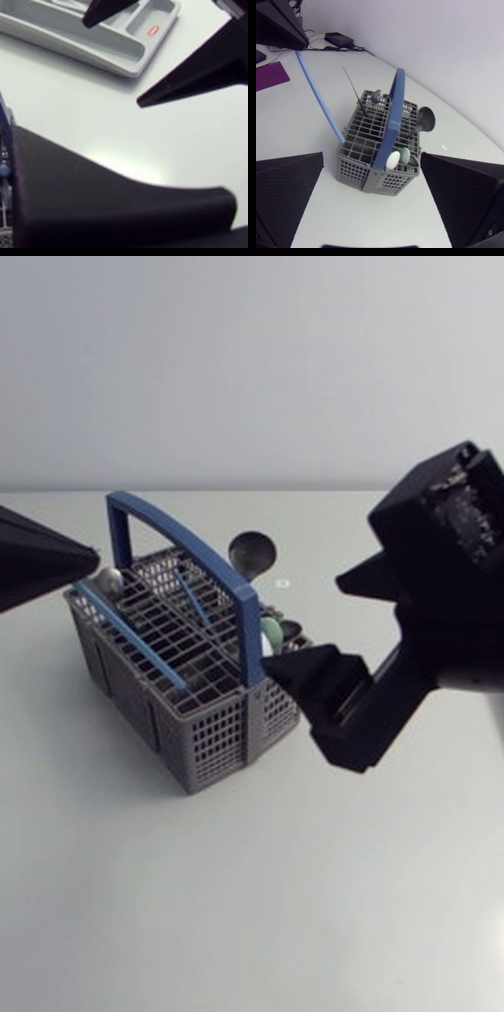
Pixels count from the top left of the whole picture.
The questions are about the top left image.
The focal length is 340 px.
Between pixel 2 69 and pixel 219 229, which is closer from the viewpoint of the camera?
pixel 219 229

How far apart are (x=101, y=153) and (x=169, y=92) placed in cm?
28.4

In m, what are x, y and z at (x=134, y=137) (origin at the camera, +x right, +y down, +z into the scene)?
(0.016, 0.020, 0.499)

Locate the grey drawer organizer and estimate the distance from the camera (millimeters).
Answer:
(69,12), 622 millimeters

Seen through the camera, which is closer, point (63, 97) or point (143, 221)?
point (143, 221)

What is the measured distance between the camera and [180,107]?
549mm

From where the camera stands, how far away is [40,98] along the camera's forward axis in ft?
1.740

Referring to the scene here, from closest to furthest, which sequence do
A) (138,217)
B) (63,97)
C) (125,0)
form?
1. (138,217)
2. (125,0)
3. (63,97)

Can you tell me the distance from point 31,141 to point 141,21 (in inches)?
25.43

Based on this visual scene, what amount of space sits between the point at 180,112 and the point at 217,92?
0.090 meters

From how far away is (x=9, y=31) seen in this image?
2.036ft

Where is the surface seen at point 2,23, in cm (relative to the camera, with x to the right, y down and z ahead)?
(-23.6, -19.8, 60.7)

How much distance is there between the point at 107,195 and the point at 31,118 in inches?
18.40

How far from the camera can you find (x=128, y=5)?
9.75 inches

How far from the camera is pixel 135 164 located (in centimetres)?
46.7

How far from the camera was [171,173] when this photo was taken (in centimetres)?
46.4

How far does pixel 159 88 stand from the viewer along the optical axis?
200mm

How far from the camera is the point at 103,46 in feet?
2.073
